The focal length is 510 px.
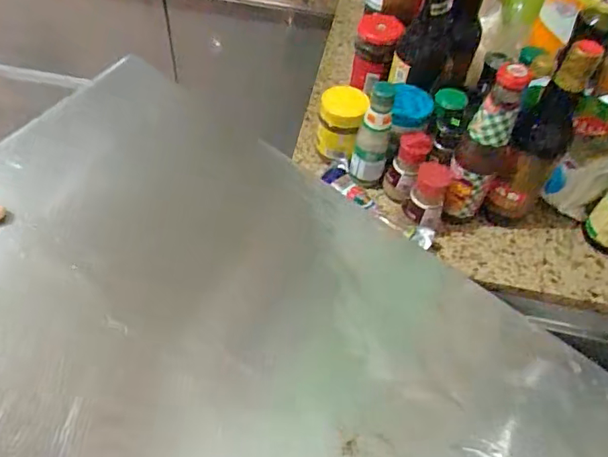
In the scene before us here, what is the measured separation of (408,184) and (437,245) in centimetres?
8.5

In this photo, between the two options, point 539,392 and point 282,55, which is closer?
point 539,392

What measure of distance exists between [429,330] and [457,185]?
0.581 ft

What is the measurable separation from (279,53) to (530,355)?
0.987m

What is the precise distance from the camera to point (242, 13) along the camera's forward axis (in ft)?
3.914

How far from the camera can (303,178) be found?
0.594 m

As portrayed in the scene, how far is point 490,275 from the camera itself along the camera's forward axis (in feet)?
2.017

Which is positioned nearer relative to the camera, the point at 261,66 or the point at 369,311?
the point at 369,311

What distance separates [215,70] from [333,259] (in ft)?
3.339

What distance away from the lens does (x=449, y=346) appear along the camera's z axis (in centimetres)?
54.2

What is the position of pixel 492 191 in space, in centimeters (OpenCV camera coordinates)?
(23.0, -4.5, 62.4)

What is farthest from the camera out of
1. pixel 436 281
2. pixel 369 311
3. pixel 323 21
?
pixel 323 21

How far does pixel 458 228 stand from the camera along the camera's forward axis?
0.652m

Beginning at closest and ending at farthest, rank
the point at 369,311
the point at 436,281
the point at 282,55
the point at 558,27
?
the point at 369,311, the point at 436,281, the point at 558,27, the point at 282,55

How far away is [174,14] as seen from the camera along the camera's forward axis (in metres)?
1.241

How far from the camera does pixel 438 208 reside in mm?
616

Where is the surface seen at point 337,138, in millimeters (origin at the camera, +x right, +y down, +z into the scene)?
(46, -122, 697)

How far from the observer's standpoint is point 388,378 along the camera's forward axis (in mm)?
510

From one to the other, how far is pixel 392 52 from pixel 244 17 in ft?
2.019

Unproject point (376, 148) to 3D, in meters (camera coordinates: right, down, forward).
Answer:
(0.090, -0.100, 0.637)

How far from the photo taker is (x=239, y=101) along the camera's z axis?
147.8 cm

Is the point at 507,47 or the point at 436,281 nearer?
the point at 436,281

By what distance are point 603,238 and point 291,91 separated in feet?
3.203
